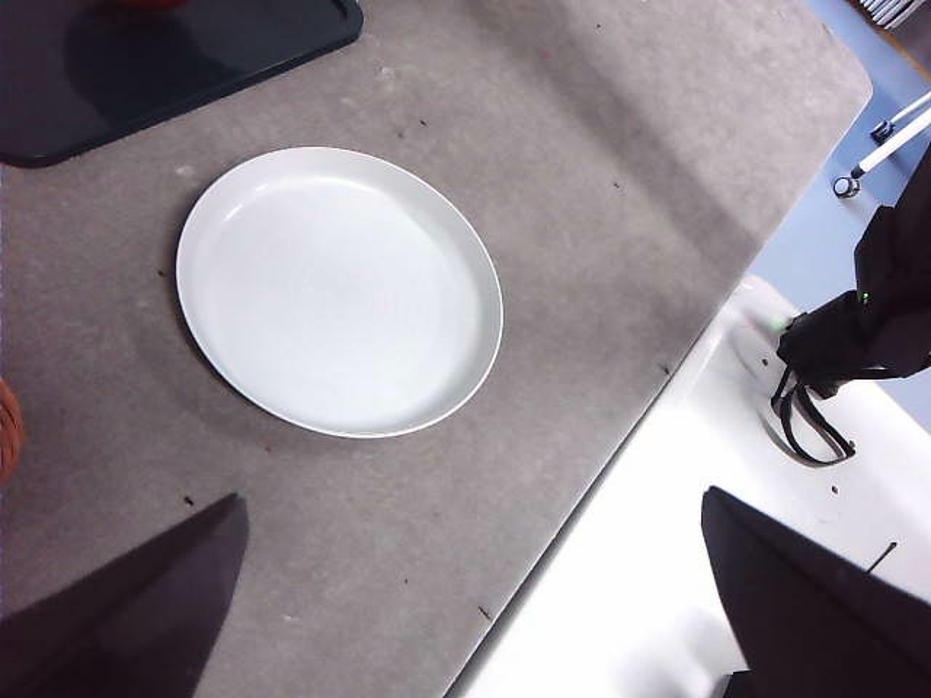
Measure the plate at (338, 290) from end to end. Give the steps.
Real size ~ 18.9 cm
Edge pixels: (185, 221), (494, 364)
Size in pixels = sqrt((494 - 185)**2 + (364 - 221)**2) = 340 px
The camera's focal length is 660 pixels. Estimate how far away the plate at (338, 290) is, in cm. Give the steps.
Depth = focal length * real size / size in pixels = 660 * 18.9 / 340 = 36.7 cm
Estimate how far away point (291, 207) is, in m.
0.399
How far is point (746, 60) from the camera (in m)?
0.720
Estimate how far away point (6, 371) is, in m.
0.304
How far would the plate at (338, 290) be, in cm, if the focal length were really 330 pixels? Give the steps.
Depth = focal length * real size / size in pixels = 330 * 18.9 / 340 = 18.3 cm
